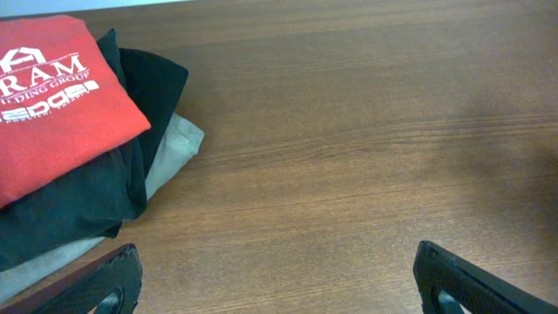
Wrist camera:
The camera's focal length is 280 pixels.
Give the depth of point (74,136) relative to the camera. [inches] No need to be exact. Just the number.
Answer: 11
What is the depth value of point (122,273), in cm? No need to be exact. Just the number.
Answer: 8
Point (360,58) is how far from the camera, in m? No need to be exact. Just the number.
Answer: 0.50
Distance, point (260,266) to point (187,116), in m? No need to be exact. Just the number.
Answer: 0.25
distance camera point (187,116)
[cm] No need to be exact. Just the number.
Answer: 44
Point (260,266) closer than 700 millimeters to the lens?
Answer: Yes
